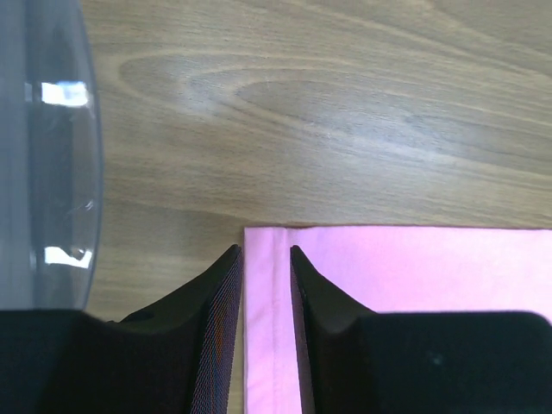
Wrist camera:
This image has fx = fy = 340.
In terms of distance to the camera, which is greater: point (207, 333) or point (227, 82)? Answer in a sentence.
Point (227, 82) is deeper.
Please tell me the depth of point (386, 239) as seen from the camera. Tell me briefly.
Close to 8.1in.
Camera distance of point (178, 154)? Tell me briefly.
Approximately 6.9in.
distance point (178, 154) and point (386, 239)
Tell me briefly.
Just about 5.2in.
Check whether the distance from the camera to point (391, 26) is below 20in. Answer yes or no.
Yes.
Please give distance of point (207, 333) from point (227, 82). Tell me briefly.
Looks like 5.2in.
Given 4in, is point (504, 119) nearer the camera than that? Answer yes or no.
No.
